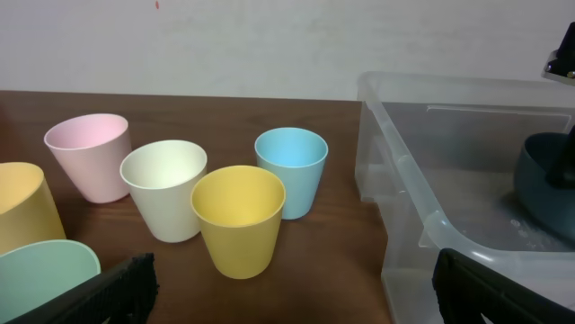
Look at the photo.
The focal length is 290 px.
**To centre the container at (446, 126) in a zoomed-in view, which direction should the view window pan, right or left? Answer in JSON.**
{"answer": "right"}

**Scanning the gripper left-to-right across the camera view, does it line up with the yellow cup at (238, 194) after or before crossing where it is now? Answer in JSON.**
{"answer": "before"}

